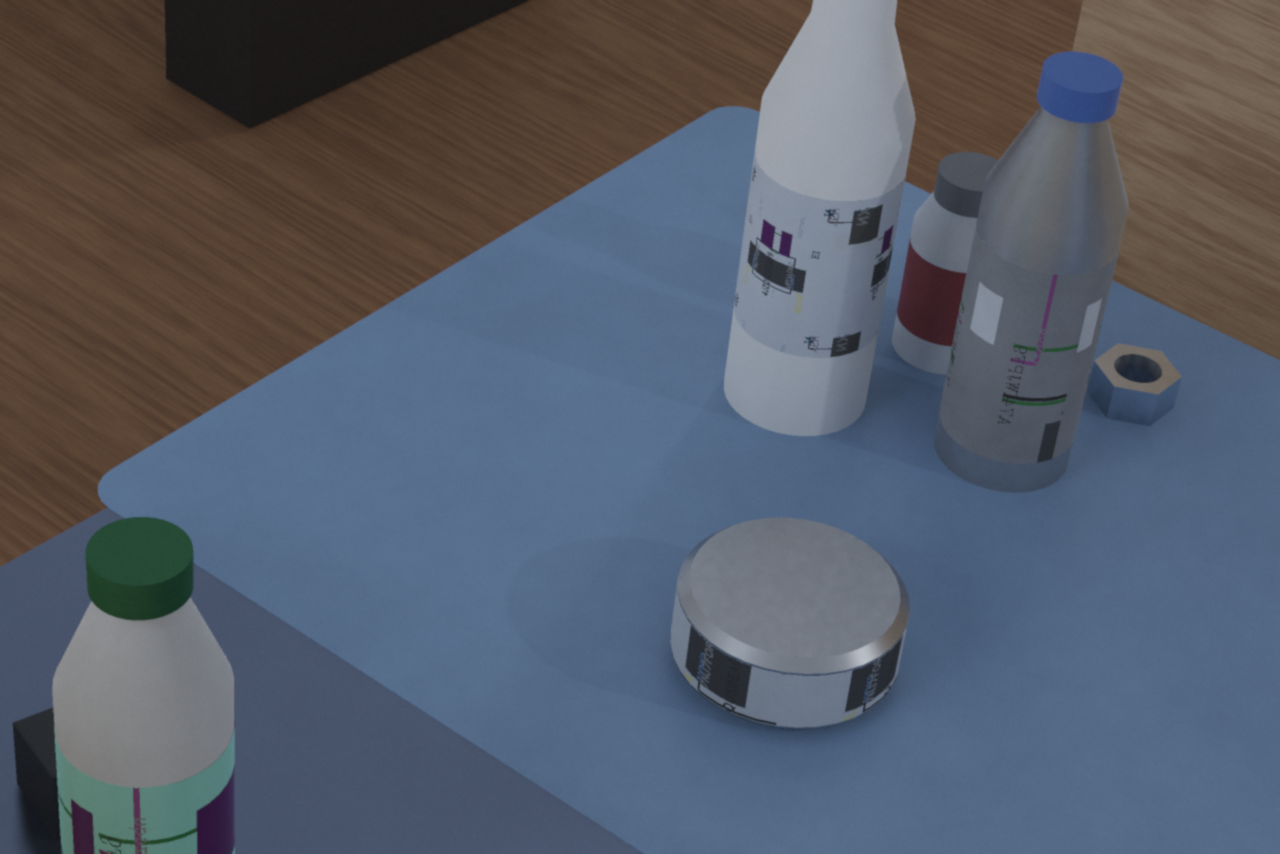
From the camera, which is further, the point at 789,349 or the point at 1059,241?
the point at 789,349

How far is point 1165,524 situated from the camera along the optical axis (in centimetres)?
108.7

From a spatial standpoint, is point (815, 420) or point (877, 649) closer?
point (877, 649)

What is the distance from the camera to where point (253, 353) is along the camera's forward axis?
2236mm

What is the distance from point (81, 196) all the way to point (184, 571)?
169.3cm

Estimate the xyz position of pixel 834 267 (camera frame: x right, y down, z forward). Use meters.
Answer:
(0.076, -0.062, 1.060)

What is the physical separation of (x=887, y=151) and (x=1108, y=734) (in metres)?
0.23

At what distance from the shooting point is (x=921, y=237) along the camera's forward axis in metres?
1.12

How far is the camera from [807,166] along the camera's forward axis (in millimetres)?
1035

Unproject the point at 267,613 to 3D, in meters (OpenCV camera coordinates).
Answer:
(-0.137, 0.069, 0.998)

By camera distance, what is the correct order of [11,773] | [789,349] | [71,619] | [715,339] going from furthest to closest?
[715,339] → [789,349] → [71,619] → [11,773]

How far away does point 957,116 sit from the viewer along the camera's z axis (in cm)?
264.1

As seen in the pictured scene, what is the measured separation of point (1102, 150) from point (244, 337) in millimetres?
1336

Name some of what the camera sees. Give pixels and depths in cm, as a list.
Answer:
- bottle [1037, 286]: 103.3 cm

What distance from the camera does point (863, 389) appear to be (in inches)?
43.92

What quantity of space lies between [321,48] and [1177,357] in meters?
1.48

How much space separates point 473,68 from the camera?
2631 millimetres

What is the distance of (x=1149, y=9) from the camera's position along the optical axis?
58.39 inches
